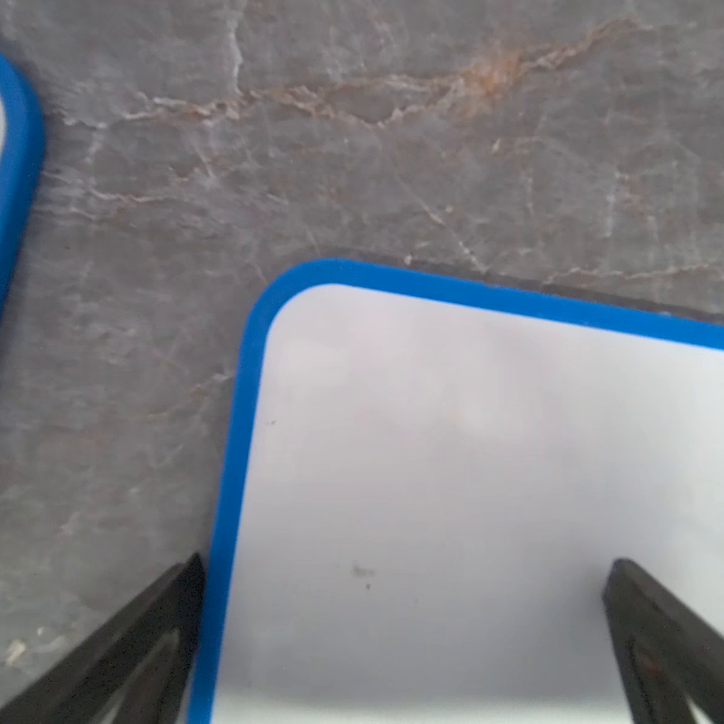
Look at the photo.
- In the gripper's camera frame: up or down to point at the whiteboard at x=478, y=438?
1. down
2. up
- 2
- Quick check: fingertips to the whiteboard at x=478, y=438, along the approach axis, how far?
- 18 mm
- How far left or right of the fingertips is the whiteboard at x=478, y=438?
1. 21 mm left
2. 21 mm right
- 2
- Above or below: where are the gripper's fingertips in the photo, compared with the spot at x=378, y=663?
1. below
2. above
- 2
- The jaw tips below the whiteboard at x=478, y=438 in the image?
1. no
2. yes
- 2
